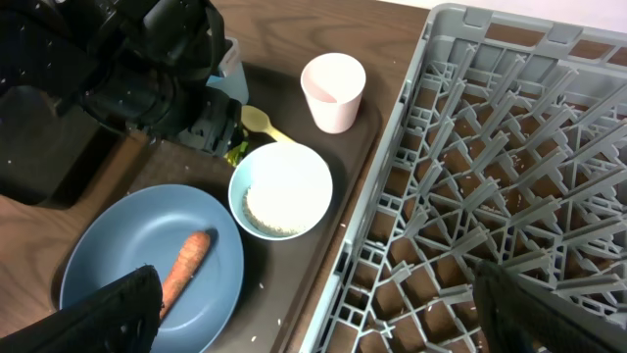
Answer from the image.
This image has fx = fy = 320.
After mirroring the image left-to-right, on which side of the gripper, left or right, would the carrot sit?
right

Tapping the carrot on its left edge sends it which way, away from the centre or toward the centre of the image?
toward the centre

